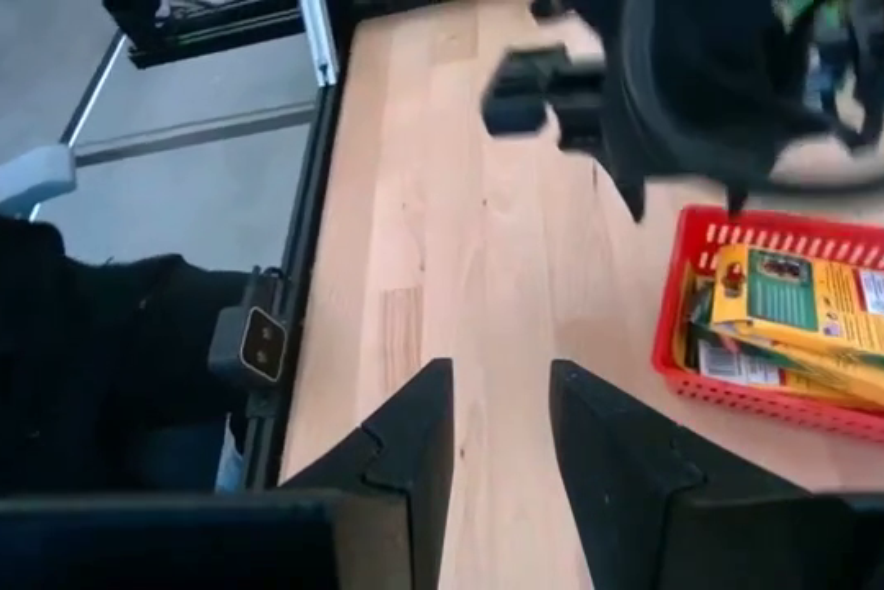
<question>Is the basket at (681, 328) positioned less than 50 centimeters from the arm's fingertips?</question>
<answer>yes</answer>
